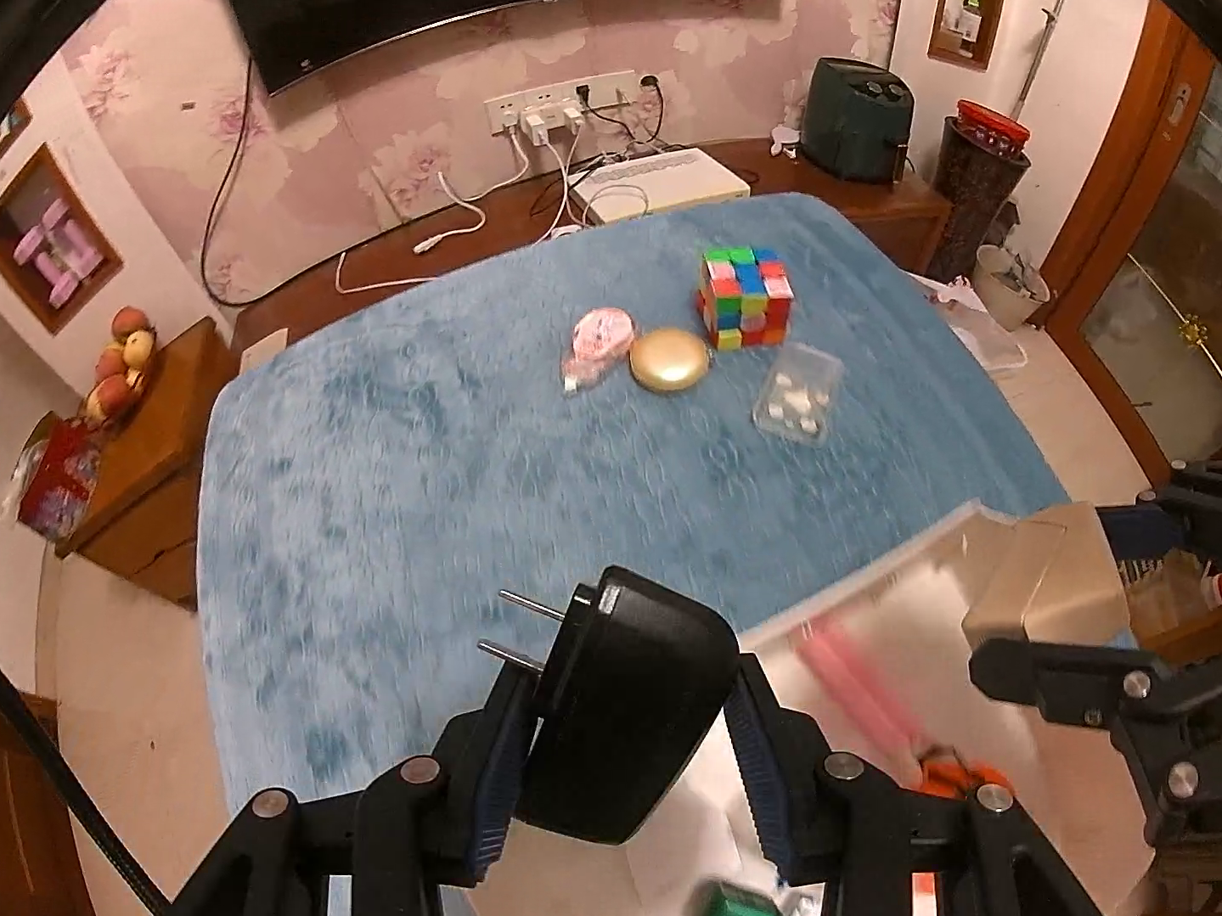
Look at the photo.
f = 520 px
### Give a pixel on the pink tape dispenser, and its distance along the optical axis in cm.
(595,341), 34.6 centimeters

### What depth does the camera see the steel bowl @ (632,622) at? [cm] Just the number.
no steel bowl in this image

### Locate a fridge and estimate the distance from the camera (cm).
no fridge in view

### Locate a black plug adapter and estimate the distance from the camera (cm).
(626,716), 9.8 centimeters

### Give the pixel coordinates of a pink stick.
(860,697)

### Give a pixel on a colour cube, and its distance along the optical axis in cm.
(743,297), 31.3 centimeters

